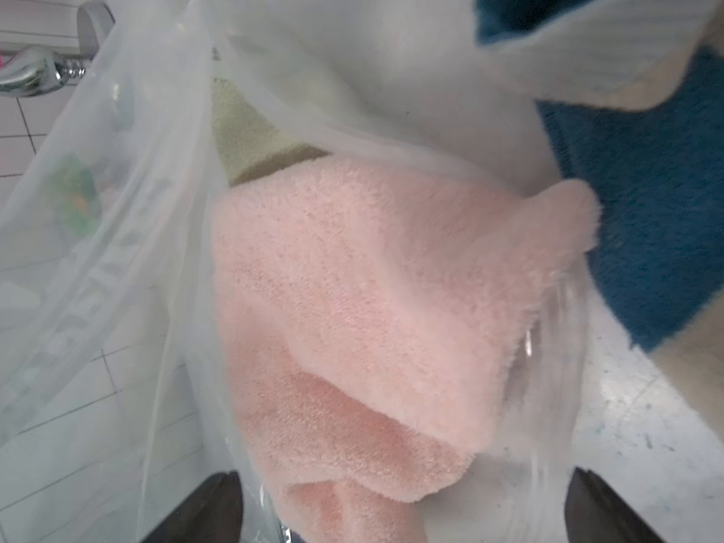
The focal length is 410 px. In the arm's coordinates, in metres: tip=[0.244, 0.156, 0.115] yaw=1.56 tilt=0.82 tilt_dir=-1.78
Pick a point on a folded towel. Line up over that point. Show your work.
Folded towel: pixel (372, 288)
Where the gripper would land: (597, 339)
Error right in the image ≈ -0.062 m
Error up in the image ≈ 0.019 m
Image right, in the arm's axes = (cos(yaw), sin(yaw)) = (cos(1.56), sin(1.56)) = (0.011, 1.000)
Image up, in the arm's axes = (-sin(yaw), cos(yaw)) = (-1.000, 0.011)
Move = error right * image right + error up * image up = -0.062 * (0.011, 1.000) + 0.019 * (-1.000, 0.011) = (-0.020, -0.062) m
New position = tip + move = (0.244, 0.156) + (-0.020, -0.062) = (0.224, 0.094) m
Length of the move = sqrt((-0.020)^2 + (-0.062)^2) = 0.065 m
Lined up before the move (within 0.02 m)? 0.065 >= 0.02, so no
